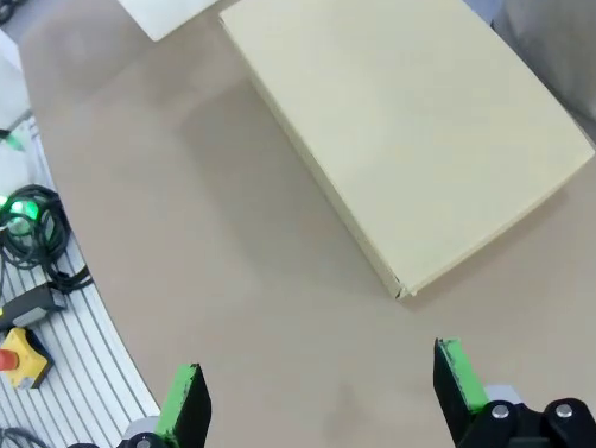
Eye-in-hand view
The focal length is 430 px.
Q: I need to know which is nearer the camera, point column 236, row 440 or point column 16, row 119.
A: Looks like point column 236, row 440.
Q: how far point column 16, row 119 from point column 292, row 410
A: roughly 190.4 centimeters
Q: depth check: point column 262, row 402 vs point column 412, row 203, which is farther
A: Point column 262, row 402, it's more distant.
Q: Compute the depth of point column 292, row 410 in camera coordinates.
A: The depth is 42.5 centimeters.
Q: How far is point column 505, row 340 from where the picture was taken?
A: The depth is 40.3 centimeters.
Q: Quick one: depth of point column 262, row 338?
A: The camera is 44.9 centimeters from point column 262, row 338.
